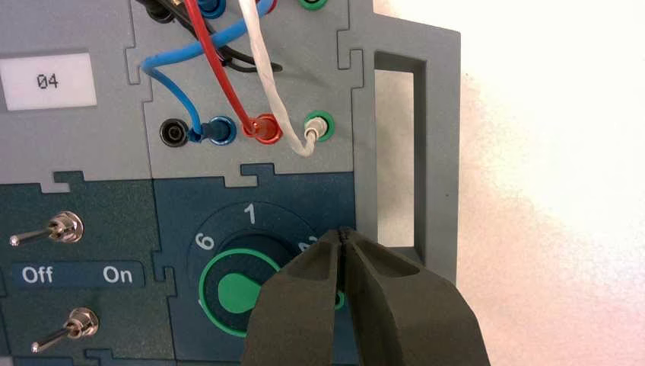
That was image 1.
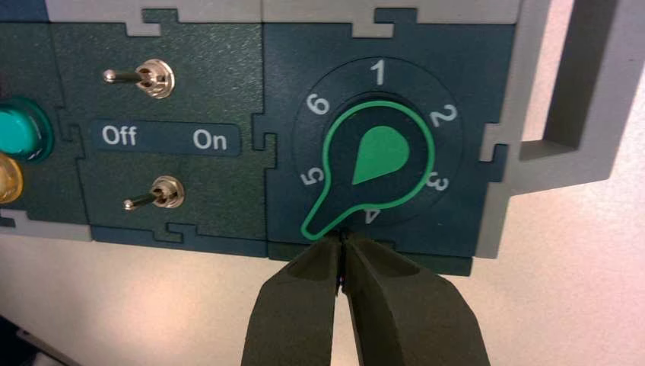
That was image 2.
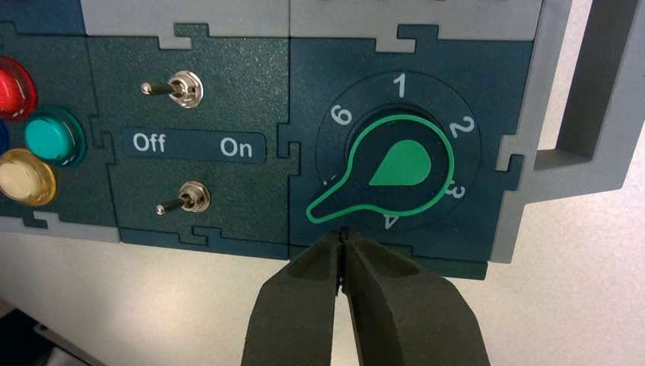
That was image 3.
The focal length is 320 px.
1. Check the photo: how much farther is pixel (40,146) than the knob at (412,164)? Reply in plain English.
It's 35 mm deeper.
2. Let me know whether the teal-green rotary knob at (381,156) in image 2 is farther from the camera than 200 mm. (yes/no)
no
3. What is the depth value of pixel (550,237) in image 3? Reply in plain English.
The depth is 236 mm.
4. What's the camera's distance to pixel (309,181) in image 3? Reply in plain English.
156 mm from the camera.
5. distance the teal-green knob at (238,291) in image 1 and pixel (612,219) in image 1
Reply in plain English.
Best guess: 258 mm.
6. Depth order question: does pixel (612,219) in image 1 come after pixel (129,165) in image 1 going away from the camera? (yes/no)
yes
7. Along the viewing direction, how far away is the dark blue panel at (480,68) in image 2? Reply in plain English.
About 127 mm.
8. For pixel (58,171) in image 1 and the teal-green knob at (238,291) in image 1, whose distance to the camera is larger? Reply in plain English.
Pixel (58,171) in image 1 is the more distant one.
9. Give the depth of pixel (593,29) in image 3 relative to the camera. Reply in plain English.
It's roughly 136 mm from the lens.
